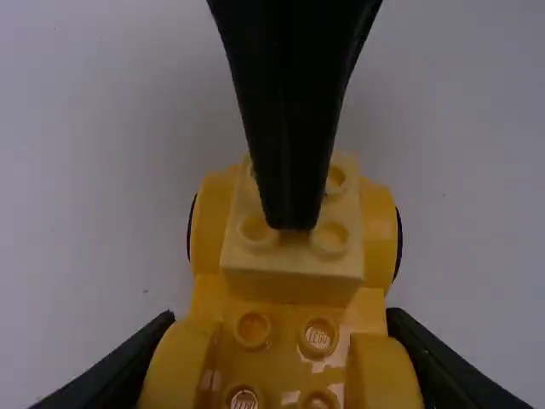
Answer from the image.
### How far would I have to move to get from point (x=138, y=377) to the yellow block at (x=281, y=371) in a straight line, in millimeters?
about 31 millimeters

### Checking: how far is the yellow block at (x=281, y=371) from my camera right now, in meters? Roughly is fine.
about 0.08 meters

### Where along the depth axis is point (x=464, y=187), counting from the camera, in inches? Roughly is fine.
about 5 inches

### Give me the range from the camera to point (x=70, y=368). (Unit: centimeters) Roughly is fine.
about 10 centimeters

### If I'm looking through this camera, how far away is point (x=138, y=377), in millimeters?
about 69 millimeters

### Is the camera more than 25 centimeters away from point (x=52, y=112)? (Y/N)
N

